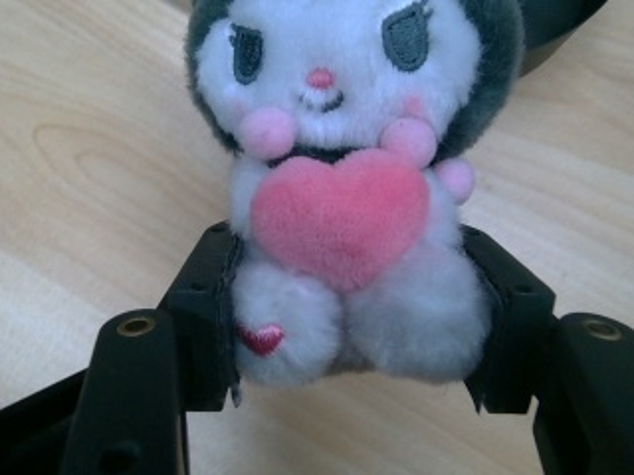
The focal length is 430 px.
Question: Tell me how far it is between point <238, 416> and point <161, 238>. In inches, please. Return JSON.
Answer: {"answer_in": 2.9}

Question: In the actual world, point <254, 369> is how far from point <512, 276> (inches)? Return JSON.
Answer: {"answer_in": 1.9}

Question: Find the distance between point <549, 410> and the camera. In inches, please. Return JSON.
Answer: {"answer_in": 2.7}

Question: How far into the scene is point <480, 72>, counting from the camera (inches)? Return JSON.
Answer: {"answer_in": 2.7}

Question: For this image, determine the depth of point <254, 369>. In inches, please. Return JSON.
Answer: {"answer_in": 2.8}

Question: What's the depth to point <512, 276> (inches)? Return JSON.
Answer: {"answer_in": 3.0}

